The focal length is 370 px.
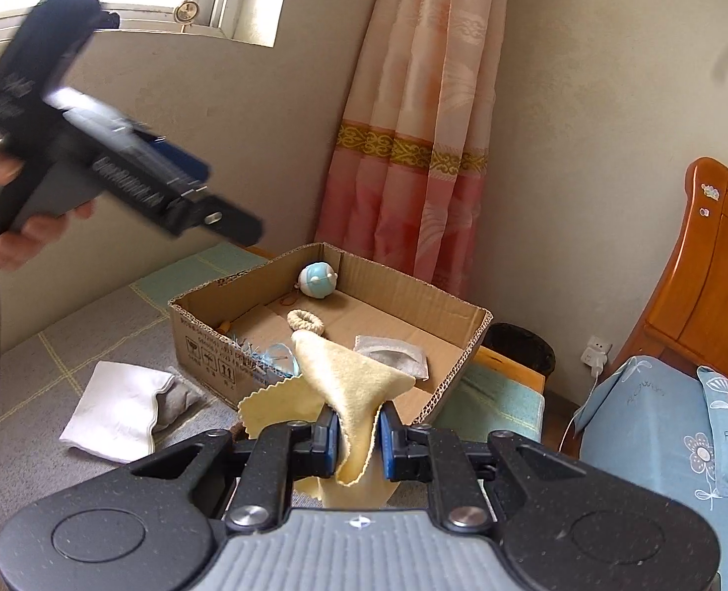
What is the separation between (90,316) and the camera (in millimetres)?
387

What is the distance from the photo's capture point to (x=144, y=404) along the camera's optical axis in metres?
0.27

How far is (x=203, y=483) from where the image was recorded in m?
0.06

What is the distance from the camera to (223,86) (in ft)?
1.61

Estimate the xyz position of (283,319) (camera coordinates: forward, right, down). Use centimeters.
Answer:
(43.2, -9.6, 2.8)

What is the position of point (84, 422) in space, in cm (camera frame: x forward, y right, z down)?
(25.2, -25.7, 11.1)

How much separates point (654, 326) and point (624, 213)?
34.9 cm

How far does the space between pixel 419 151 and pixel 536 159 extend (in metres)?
0.47

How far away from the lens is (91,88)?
0.987 ft

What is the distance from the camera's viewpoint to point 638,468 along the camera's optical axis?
519 millimetres

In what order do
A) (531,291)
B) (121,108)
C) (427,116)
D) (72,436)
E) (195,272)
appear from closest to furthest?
1. (72,436)
2. (121,108)
3. (195,272)
4. (427,116)
5. (531,291)

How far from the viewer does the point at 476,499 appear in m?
0.06

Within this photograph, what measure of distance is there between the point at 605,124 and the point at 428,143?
601mm

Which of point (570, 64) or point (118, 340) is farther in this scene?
point (570, 64)

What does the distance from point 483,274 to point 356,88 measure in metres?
0.72

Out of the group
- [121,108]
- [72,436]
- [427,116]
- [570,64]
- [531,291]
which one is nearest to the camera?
[72,436]

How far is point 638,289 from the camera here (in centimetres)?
93.8

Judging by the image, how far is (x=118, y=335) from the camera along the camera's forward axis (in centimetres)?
37.1

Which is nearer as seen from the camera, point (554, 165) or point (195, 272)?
point (195, 272)

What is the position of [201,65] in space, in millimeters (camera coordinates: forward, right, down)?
(432, -238, -347)

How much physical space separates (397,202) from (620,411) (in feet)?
2.50

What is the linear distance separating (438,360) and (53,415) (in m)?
0.43
